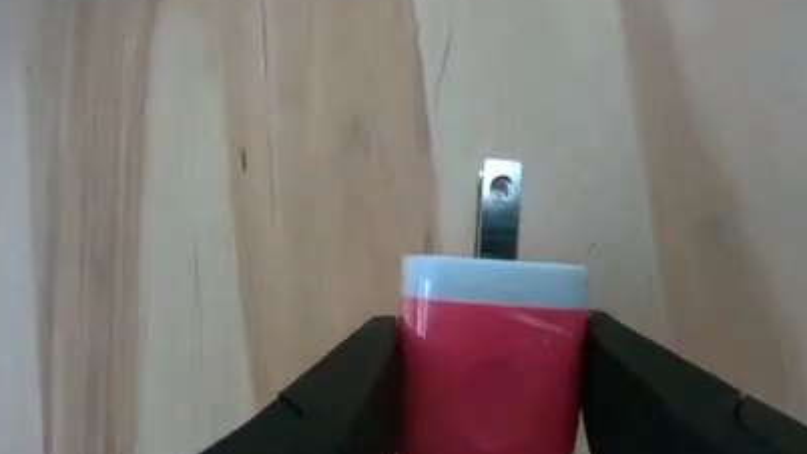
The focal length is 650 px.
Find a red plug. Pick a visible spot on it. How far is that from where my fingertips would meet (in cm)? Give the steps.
Where the fingertips would meet: at (493, 339), depth: about 11.0 cm
Red plug: at (486, 376), depth: about 9.4 cm
Forward = object depth - fingertip depth = 9.4 - 11.0 = -1.6 cm
Right of the fingertips: about -0.2 cm
Down from the fingertips: about 0.3 cm
Straight-line distance = sqrt(forward^2 + right^2 + down^2) = sqrt((-1.6)^2 + (-0.2)^2 + 0.3^2) = 1.6 cm
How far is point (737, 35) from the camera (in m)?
0.138
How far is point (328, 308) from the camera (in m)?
0.134
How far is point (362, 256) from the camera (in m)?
0.135
